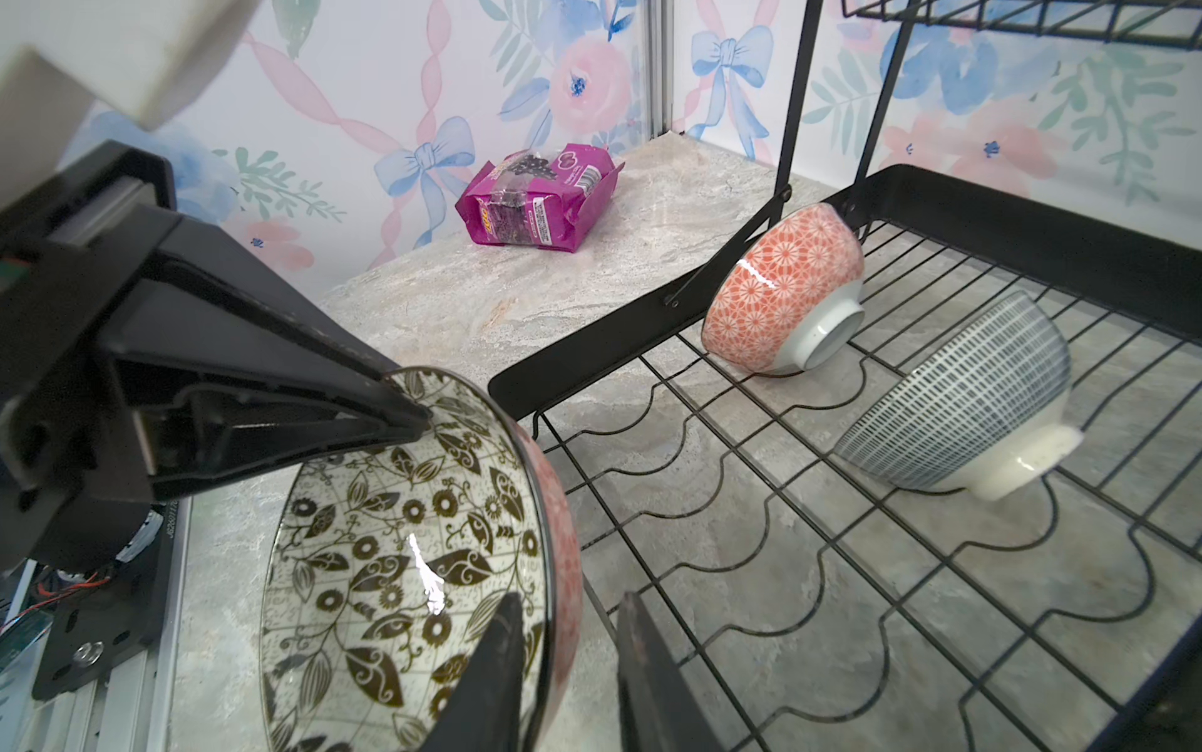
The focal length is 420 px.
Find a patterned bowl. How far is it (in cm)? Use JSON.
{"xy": [966, 427], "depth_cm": 19.2}
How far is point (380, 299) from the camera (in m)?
0.51
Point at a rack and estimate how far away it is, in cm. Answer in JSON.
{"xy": [1074, 638], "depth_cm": 20.5}
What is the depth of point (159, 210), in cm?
11.4
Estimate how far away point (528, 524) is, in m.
0.15
